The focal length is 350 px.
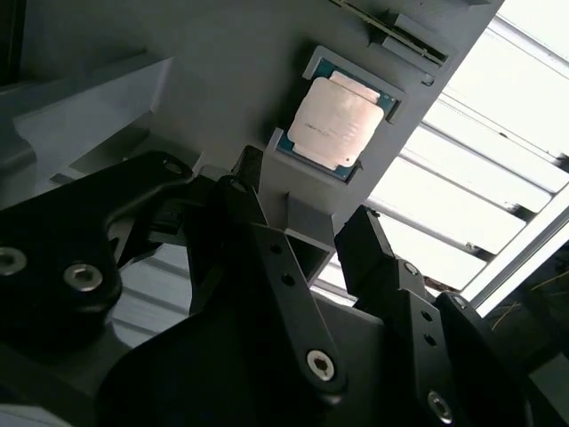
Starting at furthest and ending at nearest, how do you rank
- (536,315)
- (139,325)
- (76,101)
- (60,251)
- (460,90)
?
(536,315), (139,325), (460,90), (76,101), (60,251)

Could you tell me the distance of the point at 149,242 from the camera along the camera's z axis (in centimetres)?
9.8

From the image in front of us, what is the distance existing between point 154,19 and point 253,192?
5.09 inches

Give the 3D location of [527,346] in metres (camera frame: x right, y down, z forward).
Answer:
(1.040, 0.574, 1.480)

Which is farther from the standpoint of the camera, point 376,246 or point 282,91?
point 282,91

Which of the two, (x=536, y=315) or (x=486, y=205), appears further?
(x=536, y=315)

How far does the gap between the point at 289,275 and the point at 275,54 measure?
147 mm

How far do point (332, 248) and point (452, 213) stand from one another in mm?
99

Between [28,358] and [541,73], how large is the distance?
25.5 cm

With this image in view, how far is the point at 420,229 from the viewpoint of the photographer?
24.9 centimetres

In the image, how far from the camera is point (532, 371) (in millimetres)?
1511

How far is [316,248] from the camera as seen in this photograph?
0.725ft

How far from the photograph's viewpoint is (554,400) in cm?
140.3

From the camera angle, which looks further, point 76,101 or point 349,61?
point 349,61

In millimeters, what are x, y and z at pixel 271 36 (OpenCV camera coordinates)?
(-6, -92, 184)

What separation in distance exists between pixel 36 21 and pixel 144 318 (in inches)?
8.78

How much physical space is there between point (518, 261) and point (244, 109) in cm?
22.8

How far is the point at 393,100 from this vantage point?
0.188 metres

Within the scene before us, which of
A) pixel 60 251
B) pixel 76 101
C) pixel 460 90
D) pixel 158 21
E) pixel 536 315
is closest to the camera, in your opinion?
pixel 60 251

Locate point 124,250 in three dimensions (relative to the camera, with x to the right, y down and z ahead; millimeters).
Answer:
(-41, 10, 91)

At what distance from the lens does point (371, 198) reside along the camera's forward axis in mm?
237

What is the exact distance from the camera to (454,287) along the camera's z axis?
274 mm

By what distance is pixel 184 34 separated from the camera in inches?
7.24
